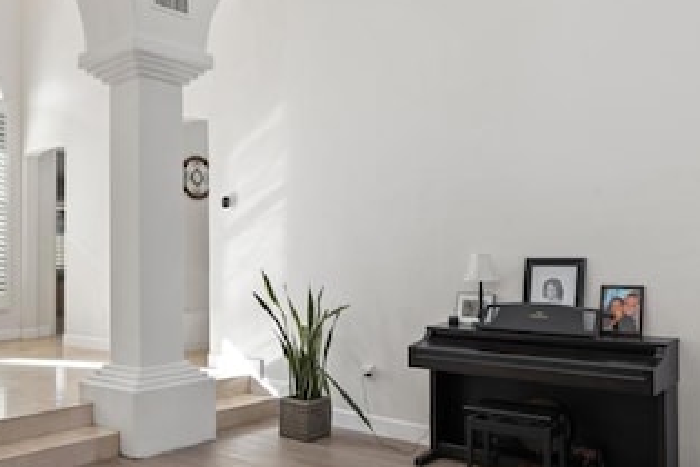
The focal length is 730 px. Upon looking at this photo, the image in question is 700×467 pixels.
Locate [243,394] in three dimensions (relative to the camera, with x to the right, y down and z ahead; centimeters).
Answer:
(-82, 124, 551)

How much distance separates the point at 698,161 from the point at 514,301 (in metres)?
1.20

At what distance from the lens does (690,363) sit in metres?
3.74

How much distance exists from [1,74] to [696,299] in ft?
22.8

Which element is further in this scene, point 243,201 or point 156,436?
point 243,201

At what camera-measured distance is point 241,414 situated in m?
5.06

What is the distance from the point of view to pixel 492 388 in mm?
4250

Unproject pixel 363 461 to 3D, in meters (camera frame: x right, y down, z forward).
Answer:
(0.07, 1.33, 4.23)

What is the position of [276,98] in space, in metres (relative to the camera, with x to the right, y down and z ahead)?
(-0.56, -1.00, 5.47)

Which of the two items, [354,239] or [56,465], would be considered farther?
[354,239]

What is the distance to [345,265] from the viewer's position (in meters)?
5.04

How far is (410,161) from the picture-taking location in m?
4.76

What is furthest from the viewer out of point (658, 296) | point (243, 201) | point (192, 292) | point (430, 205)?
point (192, 292)

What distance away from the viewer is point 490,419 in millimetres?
3802

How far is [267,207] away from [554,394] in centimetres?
252

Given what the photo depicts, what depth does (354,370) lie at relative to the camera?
500cm

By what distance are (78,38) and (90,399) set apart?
416 centimetres

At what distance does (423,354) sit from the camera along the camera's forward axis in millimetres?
3983

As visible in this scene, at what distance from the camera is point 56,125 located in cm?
740

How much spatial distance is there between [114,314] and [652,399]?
305 cm

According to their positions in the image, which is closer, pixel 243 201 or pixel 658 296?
pixel 658 296

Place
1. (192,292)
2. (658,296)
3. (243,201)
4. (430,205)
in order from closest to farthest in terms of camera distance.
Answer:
1. (658,296)
2. (430,205)
3. (243,201)
4. (192,292)

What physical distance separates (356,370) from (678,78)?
263 centimetres
